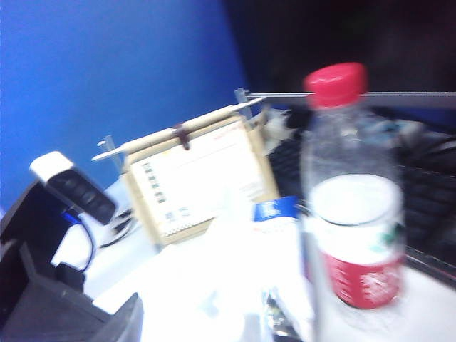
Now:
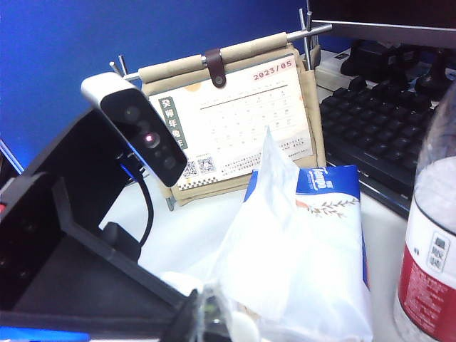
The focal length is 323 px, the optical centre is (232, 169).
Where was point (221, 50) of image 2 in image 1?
[183, 123]
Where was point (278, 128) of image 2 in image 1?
[238, 176]
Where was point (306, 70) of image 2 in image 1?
[251, 130]
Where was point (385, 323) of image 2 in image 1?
[331, 310]
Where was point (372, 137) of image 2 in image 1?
hidden
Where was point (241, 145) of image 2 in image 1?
[211, 193]
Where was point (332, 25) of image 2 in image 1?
[264, 97]
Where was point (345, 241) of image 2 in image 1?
[289, 250]
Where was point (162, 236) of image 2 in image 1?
[153, 277]
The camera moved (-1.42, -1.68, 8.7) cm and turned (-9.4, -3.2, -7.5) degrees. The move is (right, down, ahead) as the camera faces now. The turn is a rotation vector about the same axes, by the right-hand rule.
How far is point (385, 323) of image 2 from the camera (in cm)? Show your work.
Match in image 1: (331, 310)
Lens distortion: small
Corrected for the turn = (331, 310) rotated by (9.4, 3.2, 7.5) degrees = (329, 265)
Parallax in y = 265 - 323 = -58 px
Pixels from centre = 265 - 169 = 96 px
Depth = (focal length × move down - pixels from centre × move ahead) / parallax = (323 × (-1.68) - 96 × 8.7) / (-58) = (-542.64 - 835.2) / (-58) = -1377.84 / (-58) = 23.8 cm
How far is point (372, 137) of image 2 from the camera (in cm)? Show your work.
Match in image 1: hidden, so can't triangulate
Depth by eye ≈ 33.6 cm
